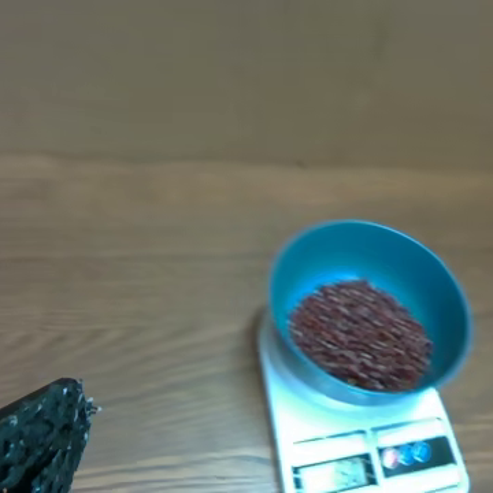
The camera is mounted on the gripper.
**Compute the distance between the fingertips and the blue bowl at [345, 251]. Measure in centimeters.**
Approximately 34.0 cm.

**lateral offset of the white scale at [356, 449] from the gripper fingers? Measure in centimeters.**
Best guess: 4.2 cm to the right.

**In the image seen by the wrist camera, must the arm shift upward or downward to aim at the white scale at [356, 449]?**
The gripper should go down.

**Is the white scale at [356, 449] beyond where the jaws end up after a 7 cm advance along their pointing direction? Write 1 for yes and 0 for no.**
1

